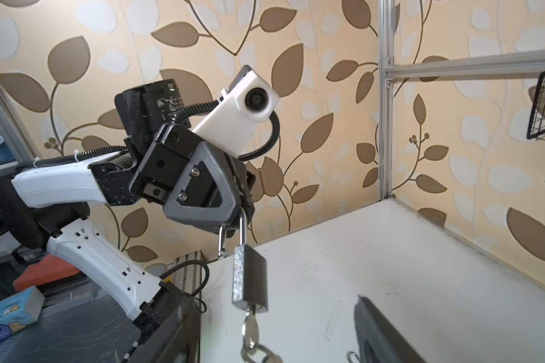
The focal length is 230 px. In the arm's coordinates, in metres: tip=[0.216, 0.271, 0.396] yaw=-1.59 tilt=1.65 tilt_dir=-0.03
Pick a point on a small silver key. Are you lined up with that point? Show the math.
Small silver key: pixel (250, 326)
Spot straight below the gripper: (274, 310)
Gap right in the image ≈ -0.007 m
Gap up in the image ≈ -0.013 m
Image right, in the arm's axes = (cos(yaw), sin(yaw)) = (cos(-1.59), sin(-1.59)) = (-0.019, -1.000)
Image up, in the arm's axes = (-sin(yaw), cos(yaw)) = (1.000, -0.019)
Move = gap right × image right + gap up × image up = -0.007 × (-0.019, -1.000) + (-0.013) × (1.000, -0.019) = (-0.013, 0.007) m
New position = tip + move = (0.216, 0.271) + (-0.013, 0.007) = (0.203, 0.278) m
Distance to move = √((-0.013)² + 0.007²) = 0.015 m
Lined up (within 0.02 m)? 0.015 < 0.02, so yes
